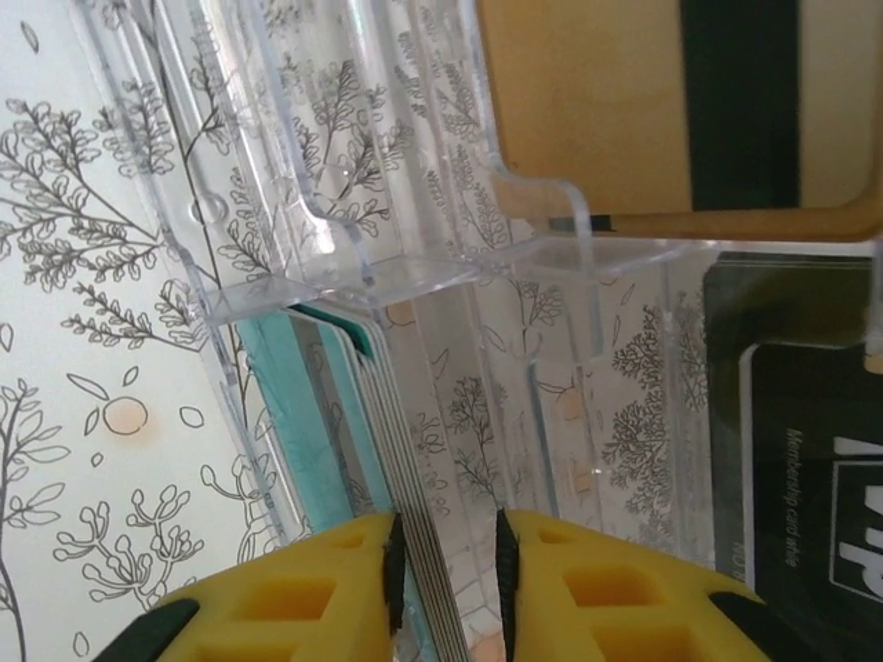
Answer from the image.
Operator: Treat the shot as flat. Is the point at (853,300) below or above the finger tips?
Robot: above
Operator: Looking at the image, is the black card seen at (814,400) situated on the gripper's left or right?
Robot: right
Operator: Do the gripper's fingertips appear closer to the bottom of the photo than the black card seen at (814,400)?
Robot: yes
